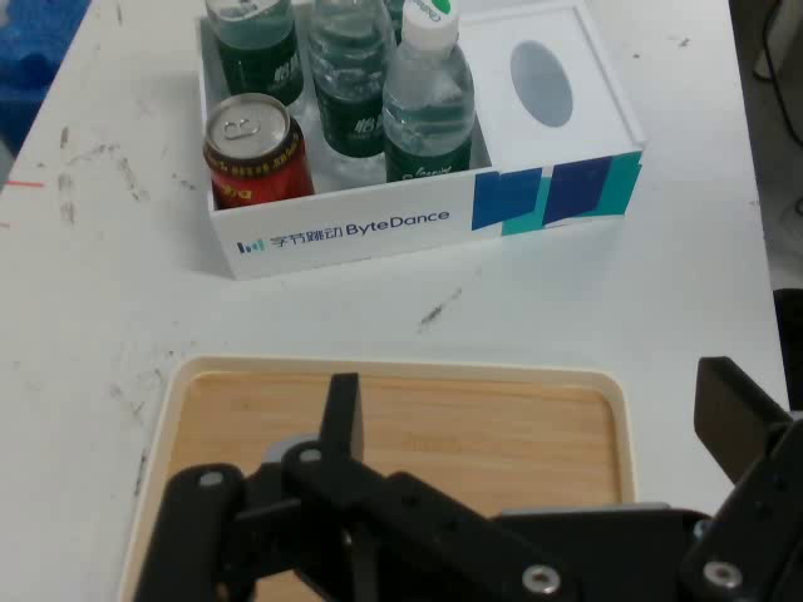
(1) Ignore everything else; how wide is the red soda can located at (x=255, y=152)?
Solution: 6.2 cm or so.
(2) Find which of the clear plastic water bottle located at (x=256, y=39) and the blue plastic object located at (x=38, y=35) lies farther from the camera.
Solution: The farther one is the blue plastic object.
